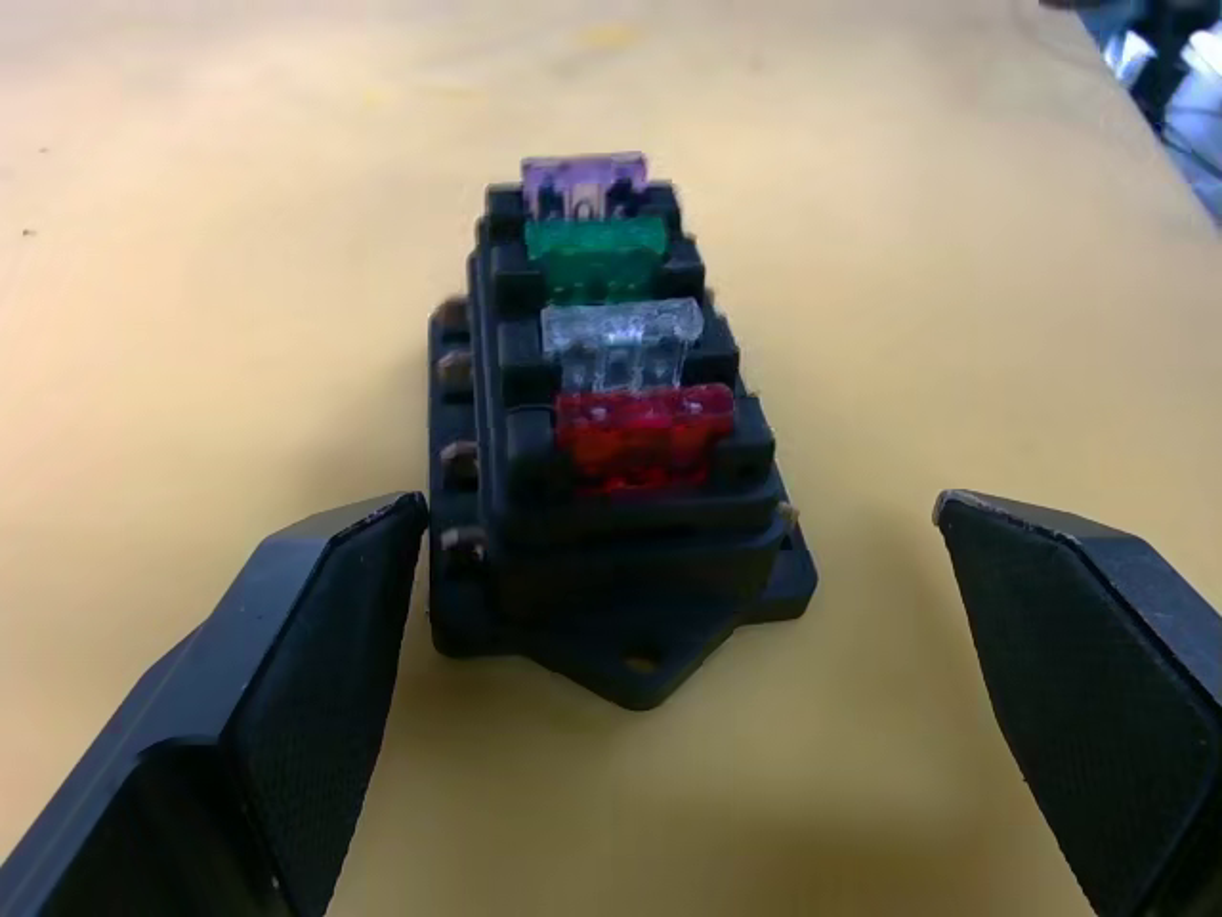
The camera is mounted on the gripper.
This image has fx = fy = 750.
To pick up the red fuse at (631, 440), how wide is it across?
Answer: 0.5 in
